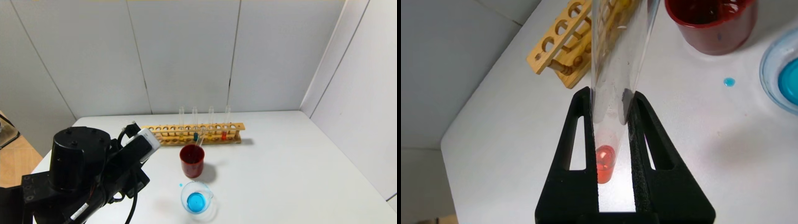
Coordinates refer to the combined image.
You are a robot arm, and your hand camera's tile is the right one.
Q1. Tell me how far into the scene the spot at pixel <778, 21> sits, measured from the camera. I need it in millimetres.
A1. 274 mm.

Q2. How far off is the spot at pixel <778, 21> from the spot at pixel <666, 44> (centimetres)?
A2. 12.4 cm.

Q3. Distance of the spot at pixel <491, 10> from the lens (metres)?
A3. 0.467 m.

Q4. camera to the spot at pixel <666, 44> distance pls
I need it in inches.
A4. 13.1 in.

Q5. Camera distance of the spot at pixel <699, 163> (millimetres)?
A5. 287 mm.

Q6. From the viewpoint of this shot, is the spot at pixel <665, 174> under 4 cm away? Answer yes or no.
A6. No.

